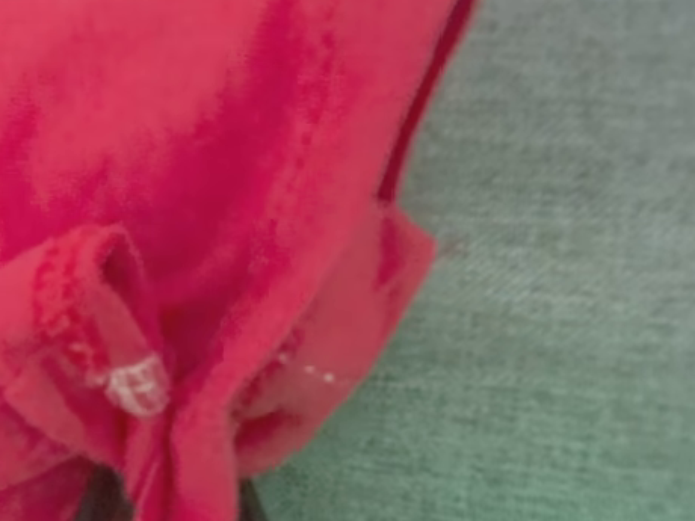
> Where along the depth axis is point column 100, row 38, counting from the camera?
Point column 100, row 38 has a depth from the camera of 8.5 centimeters.
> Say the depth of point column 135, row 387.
Looking through the camera, point column 135, row 387 is about 7.5 centimeters away.
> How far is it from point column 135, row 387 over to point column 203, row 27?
Taking depth into account, point column 135, row 387 and point column 203, row 27 are 4.1 centimeters apart.
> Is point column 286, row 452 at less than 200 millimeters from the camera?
yes
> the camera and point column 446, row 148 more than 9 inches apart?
no
